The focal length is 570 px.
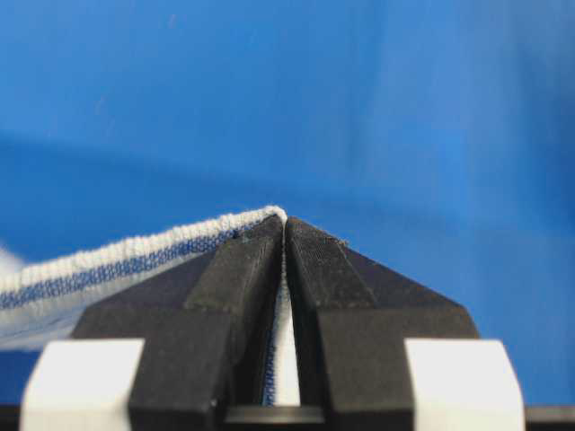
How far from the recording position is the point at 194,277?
0.358ft

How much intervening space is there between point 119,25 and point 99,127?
0.07m

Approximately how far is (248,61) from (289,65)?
0.03 m

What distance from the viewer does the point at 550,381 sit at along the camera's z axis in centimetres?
31.4

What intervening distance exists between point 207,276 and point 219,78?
0.23 meters

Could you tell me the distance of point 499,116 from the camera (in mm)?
373

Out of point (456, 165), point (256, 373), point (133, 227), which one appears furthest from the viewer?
point (456, 165)

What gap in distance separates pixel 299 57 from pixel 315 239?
0.748 ft

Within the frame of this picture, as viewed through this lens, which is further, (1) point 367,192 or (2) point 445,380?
(1) point 367,192

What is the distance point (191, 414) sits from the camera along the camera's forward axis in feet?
0.24

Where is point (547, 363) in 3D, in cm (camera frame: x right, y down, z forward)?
(15.1, 8.5, 31.8)

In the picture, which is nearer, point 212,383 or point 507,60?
point 212,383

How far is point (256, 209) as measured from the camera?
302mm

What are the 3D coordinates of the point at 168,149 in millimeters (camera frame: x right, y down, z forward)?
(-57, -33, 300)

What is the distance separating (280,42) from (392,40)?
0.08m

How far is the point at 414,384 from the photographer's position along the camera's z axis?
0.08 metres

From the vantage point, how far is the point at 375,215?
322mm

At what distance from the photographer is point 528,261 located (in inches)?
13.33

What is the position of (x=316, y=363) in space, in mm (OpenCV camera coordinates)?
(6, 25, 94)

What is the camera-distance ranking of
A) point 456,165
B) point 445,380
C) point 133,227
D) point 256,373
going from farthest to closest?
1. point 456,165
2. point 133,227
3. point 256,373
4. point 445,380

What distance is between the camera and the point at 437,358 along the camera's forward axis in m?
0.08

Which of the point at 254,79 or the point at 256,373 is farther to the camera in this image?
the point at 254,79

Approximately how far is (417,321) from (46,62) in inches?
10.67
